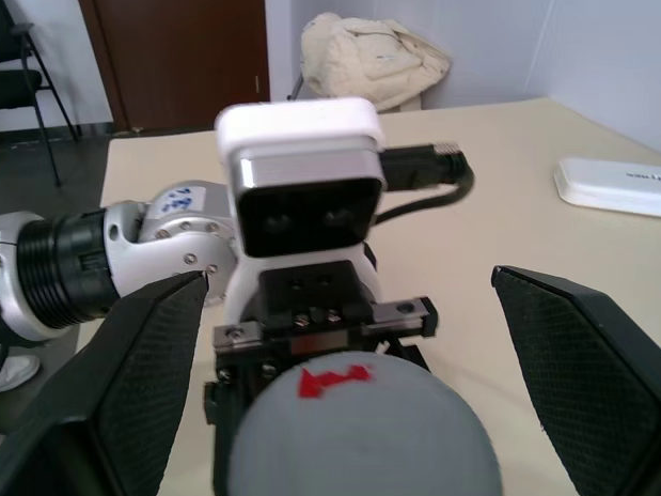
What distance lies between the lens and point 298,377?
8.6cm

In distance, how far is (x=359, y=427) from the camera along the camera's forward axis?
0.074 metres

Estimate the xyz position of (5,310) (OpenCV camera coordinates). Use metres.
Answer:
(-0.146, 0.028, 0.185)

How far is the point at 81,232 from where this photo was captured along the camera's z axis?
19.6 cm

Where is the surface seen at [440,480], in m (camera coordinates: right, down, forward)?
(0.018, 0.038, 0.069)

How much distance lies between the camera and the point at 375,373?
85 millimetres

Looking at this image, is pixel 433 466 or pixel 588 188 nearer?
pixel 433 466

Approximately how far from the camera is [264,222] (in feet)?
0.397

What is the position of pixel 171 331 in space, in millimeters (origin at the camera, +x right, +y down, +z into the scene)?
(-30, 16, 80)

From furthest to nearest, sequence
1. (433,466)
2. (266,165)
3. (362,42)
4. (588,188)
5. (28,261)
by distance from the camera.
(362,42) > (588,188) > (28,261) > (266,165) > (433,466)

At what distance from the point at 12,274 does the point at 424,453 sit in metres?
0.197

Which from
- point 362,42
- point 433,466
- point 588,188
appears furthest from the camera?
point 362,42

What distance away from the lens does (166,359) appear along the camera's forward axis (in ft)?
0.250

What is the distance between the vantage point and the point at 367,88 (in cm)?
120.0

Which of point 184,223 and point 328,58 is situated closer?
point 184,223

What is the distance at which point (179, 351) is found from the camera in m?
0.084

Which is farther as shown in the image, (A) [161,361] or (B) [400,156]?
(B) [400,156]

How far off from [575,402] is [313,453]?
1.81 inches

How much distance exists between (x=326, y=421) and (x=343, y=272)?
0.241 feet

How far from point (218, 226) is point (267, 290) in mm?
70

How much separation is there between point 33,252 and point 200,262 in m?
0.078

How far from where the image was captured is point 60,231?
0.198 metres

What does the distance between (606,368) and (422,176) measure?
84mm
